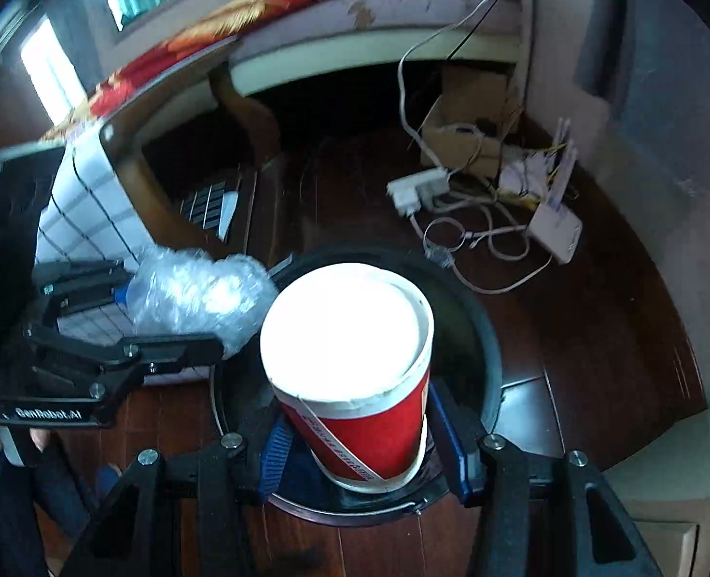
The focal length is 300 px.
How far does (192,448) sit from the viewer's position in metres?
0.42

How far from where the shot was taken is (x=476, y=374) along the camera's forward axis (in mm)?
206

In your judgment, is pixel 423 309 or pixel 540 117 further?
pixel 540 117

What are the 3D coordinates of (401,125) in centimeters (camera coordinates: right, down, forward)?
(14.7, -53.5, 85.6)

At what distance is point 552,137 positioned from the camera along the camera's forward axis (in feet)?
2.04

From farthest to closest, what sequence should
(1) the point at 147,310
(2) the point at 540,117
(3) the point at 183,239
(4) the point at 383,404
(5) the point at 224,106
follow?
1. (2) the point at 540,117
2. (5) the point at 224,106
3. (3) the point at 183,239
4. (1) the point at 147,310
5. (4) the point at 383,404

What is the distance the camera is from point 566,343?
1.356 feet

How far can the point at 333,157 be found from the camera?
807 mm

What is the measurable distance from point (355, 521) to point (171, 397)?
503 millimetres

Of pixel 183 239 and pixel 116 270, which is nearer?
pixel 116 270

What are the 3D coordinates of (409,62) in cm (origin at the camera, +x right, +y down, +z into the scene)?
(14.7, -63.9, 64.3)

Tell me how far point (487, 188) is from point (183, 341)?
2.263ft

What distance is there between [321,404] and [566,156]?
2.198 feet

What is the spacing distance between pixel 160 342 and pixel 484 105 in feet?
3.07

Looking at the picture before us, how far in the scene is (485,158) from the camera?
0.61 m

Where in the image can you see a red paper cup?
(358, 360)

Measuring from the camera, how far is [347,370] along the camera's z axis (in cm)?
7.6

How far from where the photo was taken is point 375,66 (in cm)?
64.5
